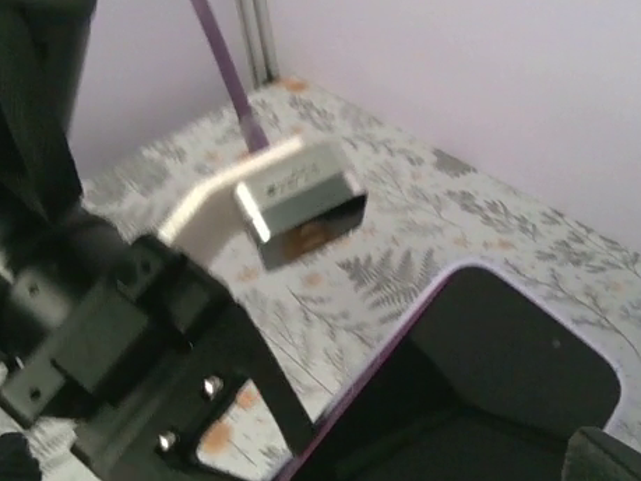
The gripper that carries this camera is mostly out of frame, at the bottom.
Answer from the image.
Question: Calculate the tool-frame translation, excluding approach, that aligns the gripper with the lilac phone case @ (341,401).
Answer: right by 11 millimeters, down by 52 millimeters

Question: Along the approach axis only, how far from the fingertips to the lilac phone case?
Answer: 82 millimeters

